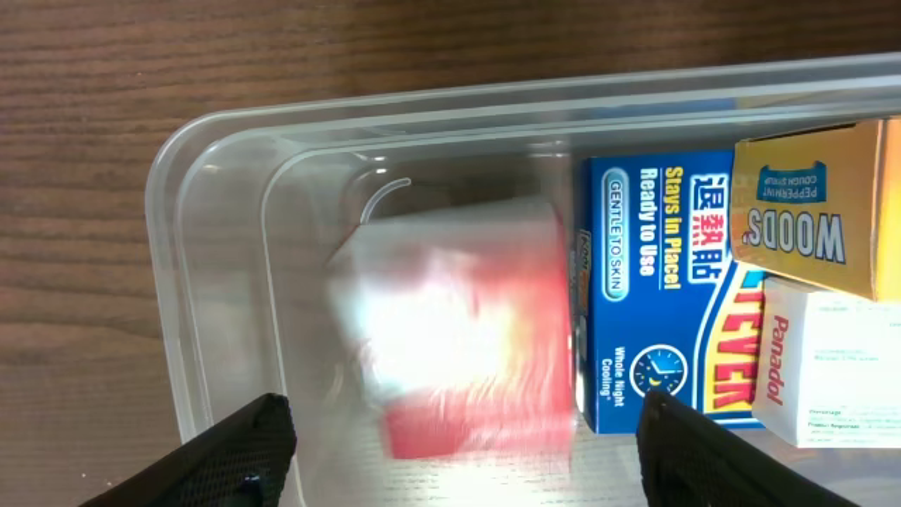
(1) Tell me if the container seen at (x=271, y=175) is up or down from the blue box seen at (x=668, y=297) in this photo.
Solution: up
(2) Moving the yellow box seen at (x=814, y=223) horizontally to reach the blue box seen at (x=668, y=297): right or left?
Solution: left
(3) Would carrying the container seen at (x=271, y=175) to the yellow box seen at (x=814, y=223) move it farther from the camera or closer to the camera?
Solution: closer
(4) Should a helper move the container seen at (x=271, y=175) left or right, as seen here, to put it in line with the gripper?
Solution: right
